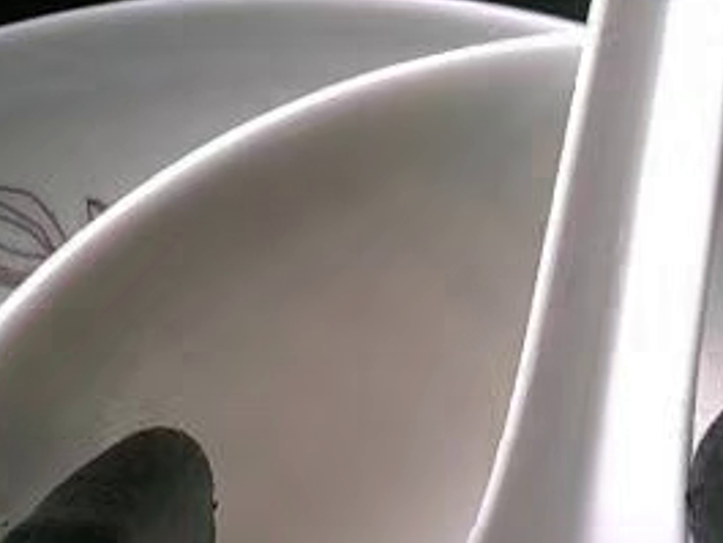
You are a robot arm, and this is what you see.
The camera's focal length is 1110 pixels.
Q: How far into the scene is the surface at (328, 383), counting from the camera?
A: Estimated at 4.6in.
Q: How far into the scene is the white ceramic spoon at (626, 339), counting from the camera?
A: Estimated at 4.5in.
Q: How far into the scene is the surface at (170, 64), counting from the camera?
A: Estimated at 5.9in.
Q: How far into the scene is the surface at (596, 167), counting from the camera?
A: Estimated at 4.7in.
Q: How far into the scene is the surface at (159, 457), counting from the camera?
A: Estimated at 3.8in.
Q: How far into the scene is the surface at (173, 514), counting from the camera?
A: Estimated at 3.5in.
